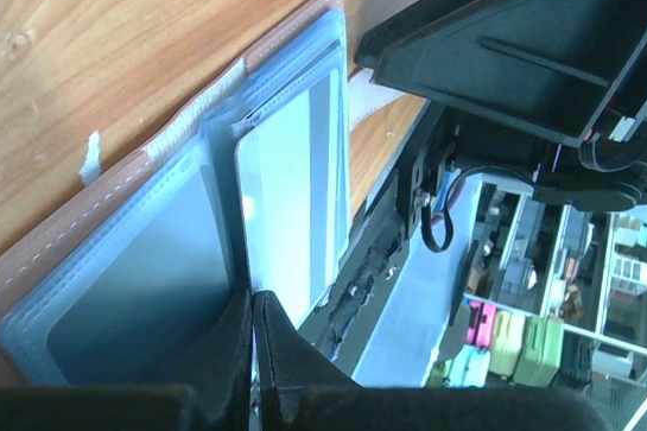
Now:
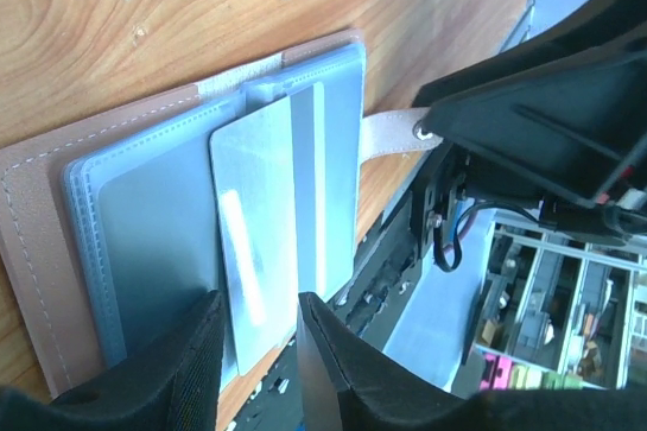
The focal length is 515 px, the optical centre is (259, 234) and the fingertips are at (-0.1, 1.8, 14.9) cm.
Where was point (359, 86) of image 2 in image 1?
[337, 68]
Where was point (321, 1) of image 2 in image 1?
out of view
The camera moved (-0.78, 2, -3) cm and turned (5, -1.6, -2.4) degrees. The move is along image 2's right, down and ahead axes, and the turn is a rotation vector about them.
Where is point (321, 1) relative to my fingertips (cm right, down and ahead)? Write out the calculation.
Match in image 1: out of view, so can't triangulate
Depth by eye ≈ 17.7 cm
Right of the camera = (x − centre x) × depth / focal length = (321 − 259) × 17.7 / 515 = 2.1 cm
Down from the camera = (y − centre y) × depth / focal length = (1 − 234) × 17.7 / 515 = -8.0 cm
Offset = (right, down, depth) − fingertips = (2.1, -8.0, 17.7) − (-0.1, 1.8, 14.9) = (2.2, -9.8, 2.8) cm
If I closed now, would that point be between the fingertips? no
